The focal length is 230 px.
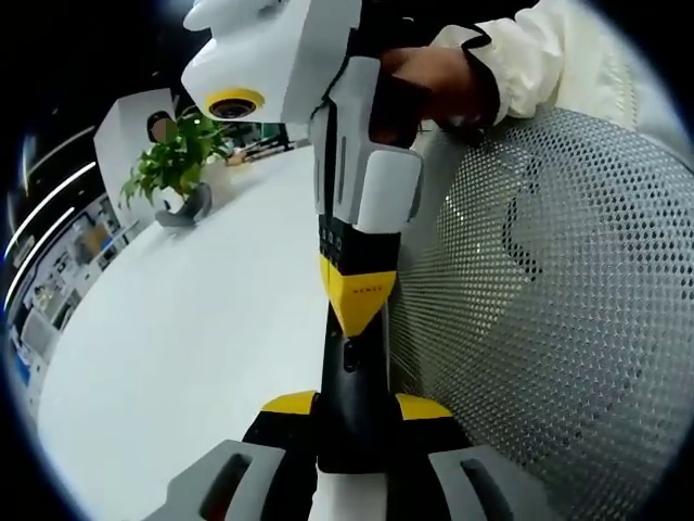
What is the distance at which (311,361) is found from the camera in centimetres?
14.4

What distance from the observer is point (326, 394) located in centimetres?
10.5

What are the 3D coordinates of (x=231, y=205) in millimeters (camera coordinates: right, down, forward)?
(-320, -183, 492)

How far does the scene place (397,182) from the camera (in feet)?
0.234

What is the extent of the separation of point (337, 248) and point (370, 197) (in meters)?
0.029

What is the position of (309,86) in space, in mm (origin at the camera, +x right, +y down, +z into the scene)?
(-21, -82, 71)

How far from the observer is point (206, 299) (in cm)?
21.6

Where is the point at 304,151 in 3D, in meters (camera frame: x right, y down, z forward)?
(-0.288, -0.669, 1.051)

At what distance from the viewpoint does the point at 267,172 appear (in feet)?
2.534

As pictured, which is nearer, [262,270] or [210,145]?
[262,270]

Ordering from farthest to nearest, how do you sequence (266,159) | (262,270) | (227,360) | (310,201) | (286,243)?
(266,159), (310,201), (286,243), (262,270), (227,360)

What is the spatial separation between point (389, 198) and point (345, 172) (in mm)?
19

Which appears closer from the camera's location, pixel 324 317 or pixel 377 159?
pixel 377 159

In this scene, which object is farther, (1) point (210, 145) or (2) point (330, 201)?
(1) point (210, 145)

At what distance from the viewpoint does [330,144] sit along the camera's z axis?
0.096 metres

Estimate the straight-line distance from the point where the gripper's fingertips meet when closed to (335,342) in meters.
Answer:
0.018

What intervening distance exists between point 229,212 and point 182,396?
0.438 m

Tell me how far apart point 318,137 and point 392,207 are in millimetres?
65

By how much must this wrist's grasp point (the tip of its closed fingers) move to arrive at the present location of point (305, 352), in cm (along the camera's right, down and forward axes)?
(-3.5, 0.0, 2.6)

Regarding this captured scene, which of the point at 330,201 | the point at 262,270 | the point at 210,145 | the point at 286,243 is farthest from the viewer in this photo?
the point at 210,145

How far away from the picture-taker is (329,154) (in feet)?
0.327

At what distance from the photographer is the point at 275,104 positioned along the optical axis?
0.082m

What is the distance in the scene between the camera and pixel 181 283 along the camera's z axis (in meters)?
0.254

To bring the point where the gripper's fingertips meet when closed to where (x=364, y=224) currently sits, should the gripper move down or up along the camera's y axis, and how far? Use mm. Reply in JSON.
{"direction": "up", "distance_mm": 69}

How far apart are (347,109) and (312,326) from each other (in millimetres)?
144

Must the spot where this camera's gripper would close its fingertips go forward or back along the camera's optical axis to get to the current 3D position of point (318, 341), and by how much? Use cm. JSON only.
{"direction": "forward", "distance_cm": 3.2}
